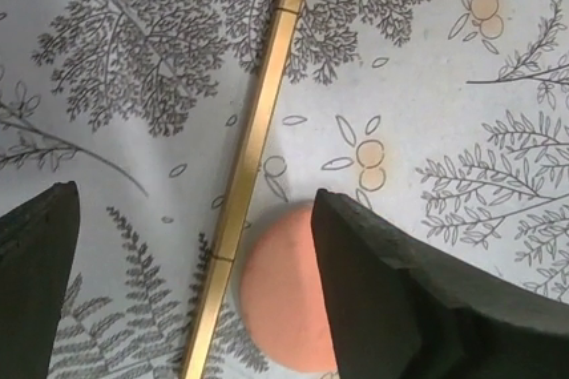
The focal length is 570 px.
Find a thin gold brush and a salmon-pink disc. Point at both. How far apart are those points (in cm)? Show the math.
Thin gold brush: at (259, 121), depth ≈ 16.6 cm
Salmon-pink disc: at (289, 287), depth ≈ 16.9 cm
Difference across the image ≈ 5.0 cm
Depth difference = 16.9 - 16.6 = 0.3 cm
Straight-line distance = √(difference across the image² + depth difference²) = √(5.0² + 0.3²) = 5.0 cm
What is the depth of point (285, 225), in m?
0.169
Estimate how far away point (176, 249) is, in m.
0.169
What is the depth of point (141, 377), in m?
0.170
